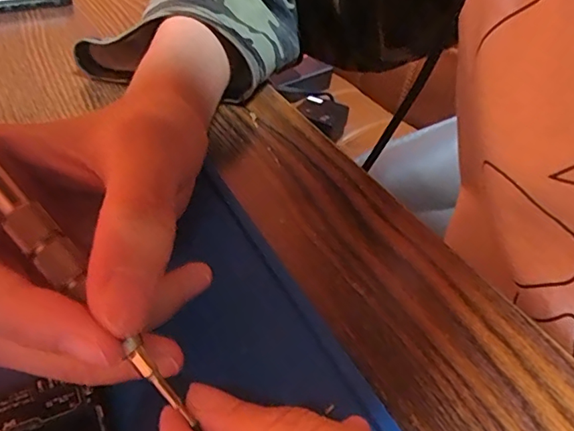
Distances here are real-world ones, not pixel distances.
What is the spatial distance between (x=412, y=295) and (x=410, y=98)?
12.3cm

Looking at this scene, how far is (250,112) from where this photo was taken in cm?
29.1

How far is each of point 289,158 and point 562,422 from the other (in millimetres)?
154

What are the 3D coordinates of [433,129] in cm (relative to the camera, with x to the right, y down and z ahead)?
(15.7, -9.4, 57.5)

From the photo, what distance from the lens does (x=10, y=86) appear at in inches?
11.51

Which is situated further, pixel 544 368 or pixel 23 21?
pixel 23 21

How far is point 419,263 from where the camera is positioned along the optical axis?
0.679 feet

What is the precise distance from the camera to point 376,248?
0.699 feet

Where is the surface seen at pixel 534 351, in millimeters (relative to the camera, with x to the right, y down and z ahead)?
(81, 45, 180)

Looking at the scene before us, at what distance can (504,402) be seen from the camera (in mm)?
164

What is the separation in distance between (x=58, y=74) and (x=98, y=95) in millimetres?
42

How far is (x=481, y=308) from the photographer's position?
192 mm

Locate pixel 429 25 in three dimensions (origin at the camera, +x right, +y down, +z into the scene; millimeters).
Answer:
(90, -122, 335)

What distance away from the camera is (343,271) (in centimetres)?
20.0

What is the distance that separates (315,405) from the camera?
0.154m

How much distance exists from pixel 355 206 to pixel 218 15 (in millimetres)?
131

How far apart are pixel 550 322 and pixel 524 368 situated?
72mm

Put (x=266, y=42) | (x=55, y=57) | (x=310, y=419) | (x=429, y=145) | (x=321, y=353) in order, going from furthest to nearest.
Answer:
(x=429, y=145) → (x=55, y=57) → (x=266, y=42) → (x=321, y=353) → (x=310, y=419)

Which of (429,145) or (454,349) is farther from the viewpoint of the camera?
(429,145)

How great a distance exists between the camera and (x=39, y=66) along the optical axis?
1.039ft

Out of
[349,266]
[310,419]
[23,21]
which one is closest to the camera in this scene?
[310,419]

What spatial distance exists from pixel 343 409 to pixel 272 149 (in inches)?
5.62

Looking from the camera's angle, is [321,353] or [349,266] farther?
[349,266]
